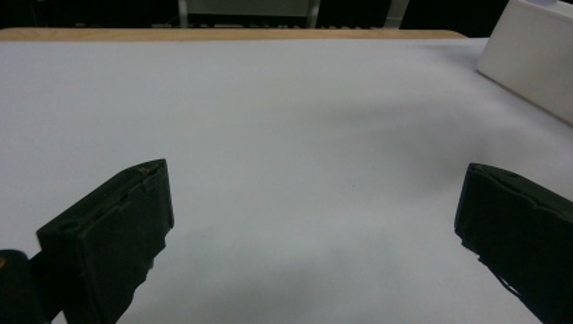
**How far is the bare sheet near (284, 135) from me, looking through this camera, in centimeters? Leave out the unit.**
24.0

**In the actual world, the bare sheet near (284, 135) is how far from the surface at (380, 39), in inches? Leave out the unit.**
12.5

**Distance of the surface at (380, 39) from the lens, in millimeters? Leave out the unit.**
462

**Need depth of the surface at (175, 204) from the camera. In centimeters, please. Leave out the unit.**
17.5

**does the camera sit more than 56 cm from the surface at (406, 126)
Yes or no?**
no

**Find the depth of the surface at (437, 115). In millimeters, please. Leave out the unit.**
306

